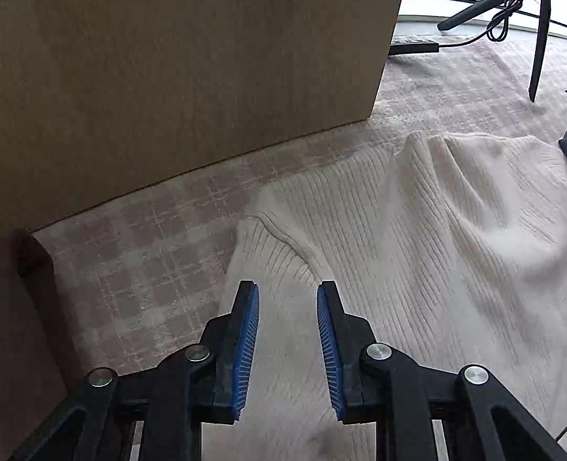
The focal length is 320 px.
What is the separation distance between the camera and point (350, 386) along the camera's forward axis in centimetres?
7.0

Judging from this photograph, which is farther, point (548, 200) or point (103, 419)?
point (548, 200)

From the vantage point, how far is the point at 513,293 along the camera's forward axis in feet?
0.62

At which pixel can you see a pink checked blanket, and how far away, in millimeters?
(136, 260), 168 millimeters

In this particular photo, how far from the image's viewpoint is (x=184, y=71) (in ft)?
0.50

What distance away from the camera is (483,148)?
0.24m

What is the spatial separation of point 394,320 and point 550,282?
159 mm

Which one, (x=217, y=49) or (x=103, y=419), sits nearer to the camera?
(x=103, y=419)

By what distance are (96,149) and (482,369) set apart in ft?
0.69

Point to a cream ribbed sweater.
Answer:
[424,248]

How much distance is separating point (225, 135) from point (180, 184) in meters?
0.05

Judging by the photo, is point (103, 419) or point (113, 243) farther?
point (113, 243)

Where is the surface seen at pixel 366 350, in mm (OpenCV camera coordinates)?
(21, 31, 77)

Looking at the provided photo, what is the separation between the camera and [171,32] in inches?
5.11

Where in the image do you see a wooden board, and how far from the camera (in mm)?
[136, 8], 110 mm

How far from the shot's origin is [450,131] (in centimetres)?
23.5

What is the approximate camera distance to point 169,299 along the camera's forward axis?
6.44 inches

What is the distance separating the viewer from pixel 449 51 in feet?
0.94

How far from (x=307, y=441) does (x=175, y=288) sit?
0.361ft

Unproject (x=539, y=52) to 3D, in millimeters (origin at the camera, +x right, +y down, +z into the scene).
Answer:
(356, -237, 287)
